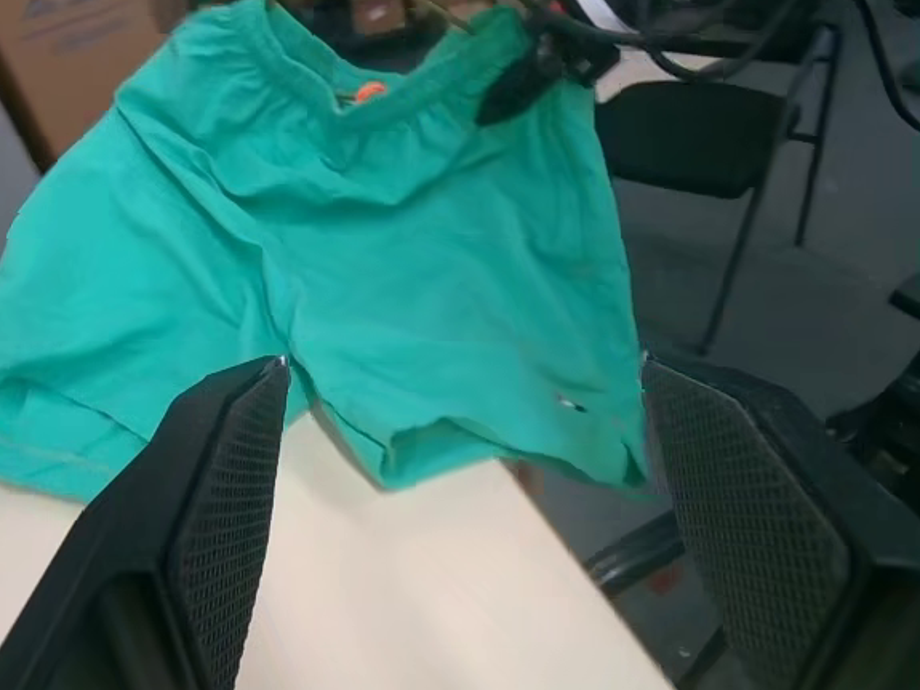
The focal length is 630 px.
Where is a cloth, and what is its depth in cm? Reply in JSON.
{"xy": [428, 258], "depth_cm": 39.9}
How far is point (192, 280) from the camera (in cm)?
38.5
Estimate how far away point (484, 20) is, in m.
0.34
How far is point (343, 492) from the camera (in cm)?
29.3
